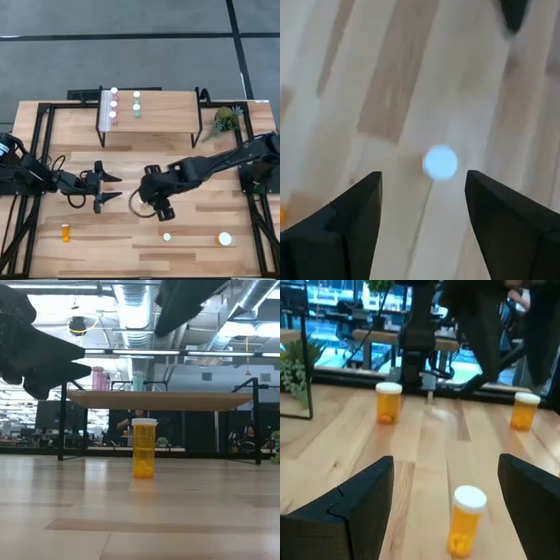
### The white cap at (439, 163): still ahead of the fingertips after they advance 0.05 m in the direction they face? Return a boolean.
True

### Which way is the white cap at (439, 163) from the fingertips, left or right, and how far? (in m)
0.020 m to the right

